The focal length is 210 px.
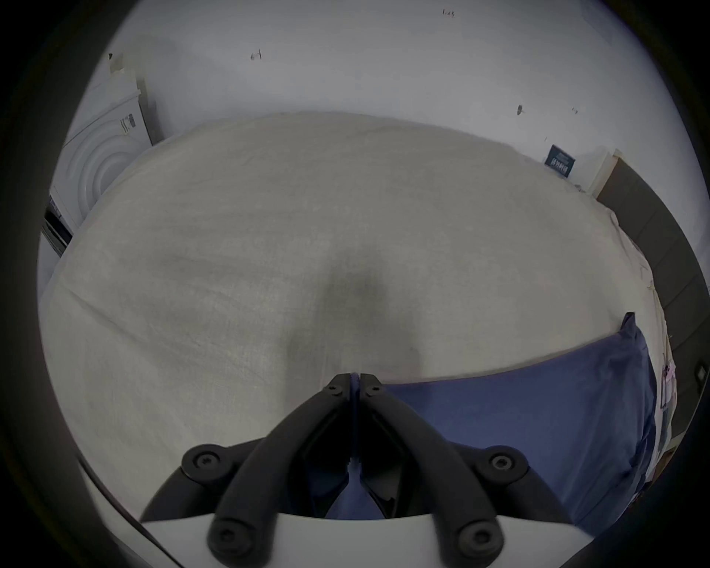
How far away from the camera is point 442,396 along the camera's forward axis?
0.114 meters

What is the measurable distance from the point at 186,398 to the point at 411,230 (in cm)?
23.3

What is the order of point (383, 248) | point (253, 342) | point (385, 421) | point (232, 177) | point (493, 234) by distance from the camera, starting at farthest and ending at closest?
1. point (232, 177)
2. point (493, 234)
3. point (383, 248)
4. point (253, 342)
5. point (385, 421)

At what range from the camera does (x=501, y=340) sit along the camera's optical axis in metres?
0.136

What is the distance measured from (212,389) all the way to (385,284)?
5.70 inches

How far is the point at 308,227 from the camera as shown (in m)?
0.185

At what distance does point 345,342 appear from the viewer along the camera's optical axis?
13.1 centimetres

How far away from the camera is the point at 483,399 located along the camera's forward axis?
11.2 cm

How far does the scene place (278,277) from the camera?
0.154 m

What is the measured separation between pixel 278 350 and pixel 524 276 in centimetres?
23.7

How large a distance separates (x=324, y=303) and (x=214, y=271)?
0.336 feet

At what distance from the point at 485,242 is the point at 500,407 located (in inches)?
6.34

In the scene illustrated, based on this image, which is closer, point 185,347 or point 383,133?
point 185,347

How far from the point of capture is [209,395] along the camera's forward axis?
0.104 metres

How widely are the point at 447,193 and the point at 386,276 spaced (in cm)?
16.8

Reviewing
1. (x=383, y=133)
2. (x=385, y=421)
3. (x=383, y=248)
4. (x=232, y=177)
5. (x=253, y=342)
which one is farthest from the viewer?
(x=383, y=133)

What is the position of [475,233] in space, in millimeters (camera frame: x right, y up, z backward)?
(130, 55, -199)

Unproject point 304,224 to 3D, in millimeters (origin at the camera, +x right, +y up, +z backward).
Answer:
(-48, 56, -187)

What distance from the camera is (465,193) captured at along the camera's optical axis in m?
0.246

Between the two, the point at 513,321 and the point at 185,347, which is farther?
the point at 513,321

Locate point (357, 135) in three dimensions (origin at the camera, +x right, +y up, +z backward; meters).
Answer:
(0.002, 0.298, -0.352)

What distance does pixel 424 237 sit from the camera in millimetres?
187

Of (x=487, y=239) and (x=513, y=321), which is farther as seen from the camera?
(x=487, y=239)
